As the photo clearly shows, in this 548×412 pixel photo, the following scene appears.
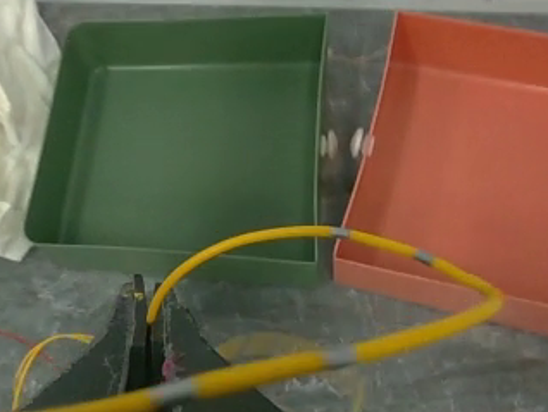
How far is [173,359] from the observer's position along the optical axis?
3.88 inches

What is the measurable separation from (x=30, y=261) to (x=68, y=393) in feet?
1.431

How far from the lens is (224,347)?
458mm

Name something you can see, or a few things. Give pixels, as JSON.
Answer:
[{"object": "yellow cable", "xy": [302, 357]}]

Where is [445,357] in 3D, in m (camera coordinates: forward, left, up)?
(0.449, -0.106, -0.096)

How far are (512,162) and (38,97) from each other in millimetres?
352

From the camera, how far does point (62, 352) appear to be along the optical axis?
46.3 cm

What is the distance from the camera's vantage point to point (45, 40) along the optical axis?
551 mm

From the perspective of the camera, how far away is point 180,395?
0.279 feet

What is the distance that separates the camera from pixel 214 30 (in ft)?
1.644

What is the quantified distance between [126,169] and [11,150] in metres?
0.089

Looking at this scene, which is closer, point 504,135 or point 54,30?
point 504,135

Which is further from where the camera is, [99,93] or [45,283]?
[99,93]

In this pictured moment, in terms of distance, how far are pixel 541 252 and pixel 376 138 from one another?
0.132 meters

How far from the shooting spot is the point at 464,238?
476 millimetres

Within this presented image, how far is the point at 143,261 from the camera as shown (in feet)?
1.465

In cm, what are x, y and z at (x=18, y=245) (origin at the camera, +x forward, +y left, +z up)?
(47.9, 19.0, -3.0)
